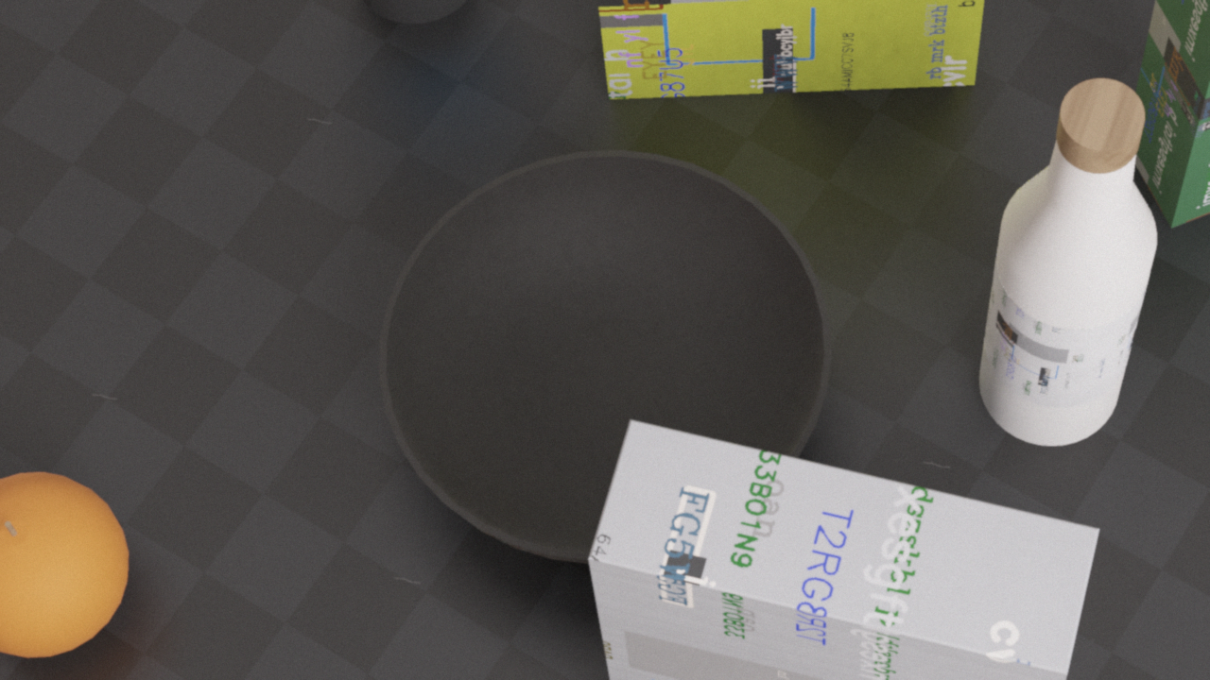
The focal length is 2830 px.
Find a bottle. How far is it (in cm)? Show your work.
Position in the image: (1070, 275)
Edge pixels: (998, 242), (1146, 280)
Size in pixels = √((1146 − 998)² + (280 − 242)²) = 153 px
Real size ≈ 5.8 cm
Depth = focal length × real size ÷ size in pixels = 2830 × 5.8 ÷ 153 = 107.3 cm
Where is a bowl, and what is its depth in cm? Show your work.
Position in the image: (595, 337)
Edge pixels: (398, 443), (796, 242)
Size in pixels = √((796 − 398)² + (443 − 242)²) = 446 px
Real size ≈ 18.8 cm
Depth = focal length × real size ÷ size in pixels = 2830 × 18.8 ÷ 446 = 119.3 cm
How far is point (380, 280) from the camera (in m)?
1.262
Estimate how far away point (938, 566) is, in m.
0.969
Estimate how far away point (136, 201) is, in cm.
128.6
